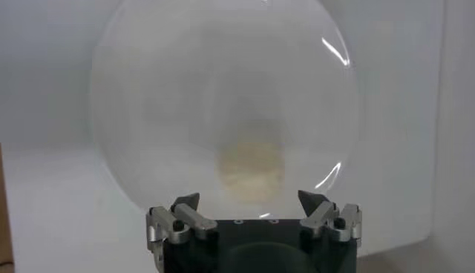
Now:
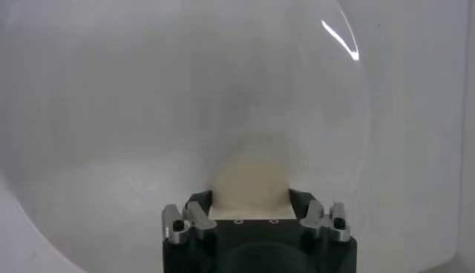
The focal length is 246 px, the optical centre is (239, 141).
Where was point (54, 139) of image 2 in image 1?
[122, 115]
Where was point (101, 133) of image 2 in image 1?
[154, 112]
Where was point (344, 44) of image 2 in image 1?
[338, 54]
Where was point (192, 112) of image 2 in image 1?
[220, 101]
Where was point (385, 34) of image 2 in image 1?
[371, 48]
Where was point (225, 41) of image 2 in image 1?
[248, 49]
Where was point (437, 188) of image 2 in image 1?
[414, 176]
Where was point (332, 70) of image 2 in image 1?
[328, 75]
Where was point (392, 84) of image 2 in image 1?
[377, 88]
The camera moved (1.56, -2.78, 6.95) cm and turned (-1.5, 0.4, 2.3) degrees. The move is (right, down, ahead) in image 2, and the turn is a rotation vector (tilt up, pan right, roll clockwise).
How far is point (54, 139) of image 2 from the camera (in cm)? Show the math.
In image 1: (122, 115)
Lens distortion: small
Corrected for the turn = (122, 115) rotated by (1.5, -0.4, -2.3) degrees = (118, 113)
Disparity in x = 118 - 54 = 64 px
Pixels from centre = 118 - 239 = -121 px
Depth = (focal length × move right - pixels from centre × move ahead) / disparity = (246 × 1.56 - (-121) × 6.95) / 64 = (383.76 - (-840.95)) / 64 = 1224.71 / 64 = 19.1 cm
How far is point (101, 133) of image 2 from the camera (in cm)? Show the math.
In image 1: (154, 112)
Lens distortion: small
Corrected for the turn = (154, 112) rotated by (1.5, -0.4, -2.3) degrees = (151, 109)
Disparity in x = 151 - 101 = 50 px
Pixels from centre = 151 - 239 = -88 px
Depth = (focal length × move right - pixels from centre × move ahead) / disparity = (246 × 1.56 - (-88) × 6.95) / 50 = (383.76 - (-611.6)) / 50 = 995.36 / 50 = 19.9 cm
